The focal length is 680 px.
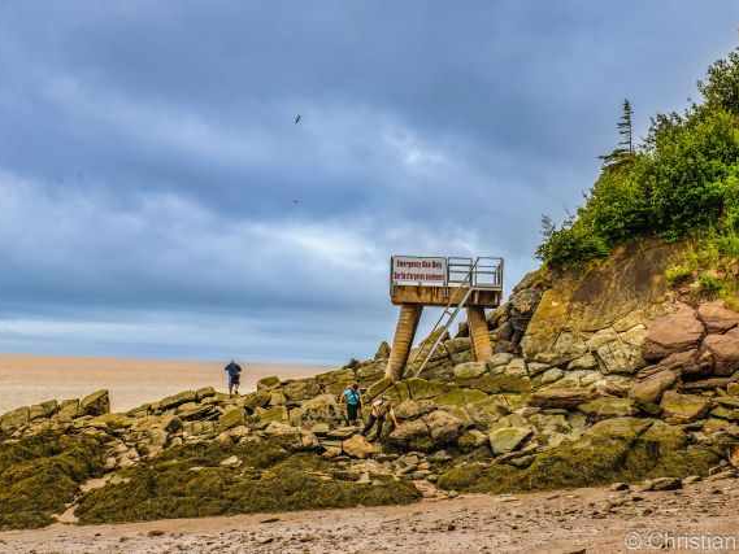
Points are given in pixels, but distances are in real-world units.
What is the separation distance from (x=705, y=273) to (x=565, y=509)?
13.4 metres

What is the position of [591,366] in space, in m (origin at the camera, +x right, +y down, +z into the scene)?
(7.88, 3.18, 23.90)

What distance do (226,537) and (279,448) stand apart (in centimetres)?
679

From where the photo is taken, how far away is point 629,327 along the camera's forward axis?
24188 mm

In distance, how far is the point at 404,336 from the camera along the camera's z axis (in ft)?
98.2

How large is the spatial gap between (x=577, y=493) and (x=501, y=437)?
158 inches

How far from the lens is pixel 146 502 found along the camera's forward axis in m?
18.2

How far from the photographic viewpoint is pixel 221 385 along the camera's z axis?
6511 centimetres

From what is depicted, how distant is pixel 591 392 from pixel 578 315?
17.1 ft

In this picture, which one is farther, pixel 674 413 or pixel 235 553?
pixel 674 413

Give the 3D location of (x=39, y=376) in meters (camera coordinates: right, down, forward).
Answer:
(-32.82, 9.96, 68.37)

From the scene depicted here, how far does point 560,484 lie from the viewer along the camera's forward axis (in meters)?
17.0

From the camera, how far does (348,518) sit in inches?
636

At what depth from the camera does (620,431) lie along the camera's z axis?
18.6 metres

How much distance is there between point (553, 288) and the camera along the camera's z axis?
92.4 feet

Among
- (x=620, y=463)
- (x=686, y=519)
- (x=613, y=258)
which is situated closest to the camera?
(x=686, y=519)

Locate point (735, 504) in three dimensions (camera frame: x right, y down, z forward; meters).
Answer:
(7.06, 4.38, 12.91)

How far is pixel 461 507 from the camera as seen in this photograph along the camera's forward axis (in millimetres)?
16045

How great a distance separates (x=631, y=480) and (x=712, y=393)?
560 centimetres

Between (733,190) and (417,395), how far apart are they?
557 inches

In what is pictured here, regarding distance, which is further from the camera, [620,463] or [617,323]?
[617,323]

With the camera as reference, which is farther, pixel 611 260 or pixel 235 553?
pixel 611 260

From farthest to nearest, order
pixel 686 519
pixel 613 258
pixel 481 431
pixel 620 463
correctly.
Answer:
pixel 613 258 > pixel 481 431 > pixel 620 463 > pixel 686 519
